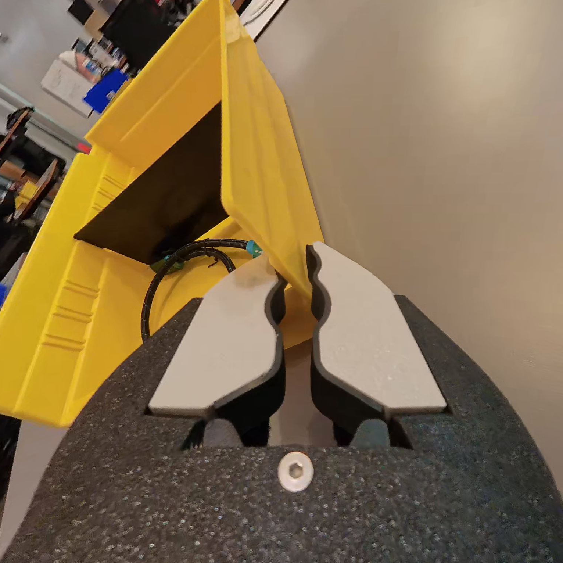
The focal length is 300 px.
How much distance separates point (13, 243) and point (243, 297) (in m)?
4.269

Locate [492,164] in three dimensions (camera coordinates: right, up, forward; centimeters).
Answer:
(10.9, 6.1, 14.4)

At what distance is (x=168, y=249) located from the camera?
0.957 feet

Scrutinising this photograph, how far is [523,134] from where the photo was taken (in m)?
0.139

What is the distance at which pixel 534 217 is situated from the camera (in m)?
0.123

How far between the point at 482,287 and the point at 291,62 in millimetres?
346

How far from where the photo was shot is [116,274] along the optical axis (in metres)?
0.279

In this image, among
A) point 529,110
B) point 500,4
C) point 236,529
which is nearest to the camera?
point 236,529

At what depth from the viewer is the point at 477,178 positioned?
0.480 feet

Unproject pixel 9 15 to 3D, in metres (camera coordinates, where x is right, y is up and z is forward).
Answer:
(-4.372, 4.322, 4.882)

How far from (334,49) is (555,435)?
0.349m

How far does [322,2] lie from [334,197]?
32.4cm

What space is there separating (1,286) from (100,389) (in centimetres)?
268.4

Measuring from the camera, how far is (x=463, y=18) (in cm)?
19.5

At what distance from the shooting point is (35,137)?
5002mm

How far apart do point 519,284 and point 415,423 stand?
9.7 cm

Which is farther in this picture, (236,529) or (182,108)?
(182,108)

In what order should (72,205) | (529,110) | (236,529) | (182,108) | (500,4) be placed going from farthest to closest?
1. (182,108)
2. (72,205)
3. (500,4)
4. (529,110)
5. (236,529)

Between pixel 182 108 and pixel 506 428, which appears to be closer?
pixel 506 428

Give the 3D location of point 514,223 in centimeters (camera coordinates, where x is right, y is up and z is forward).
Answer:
(10.7, 2.7, 12.8)

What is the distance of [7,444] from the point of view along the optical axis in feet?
5.861

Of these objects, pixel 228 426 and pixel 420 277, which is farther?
pixel 420 277

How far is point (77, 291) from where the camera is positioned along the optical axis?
248 millimetres
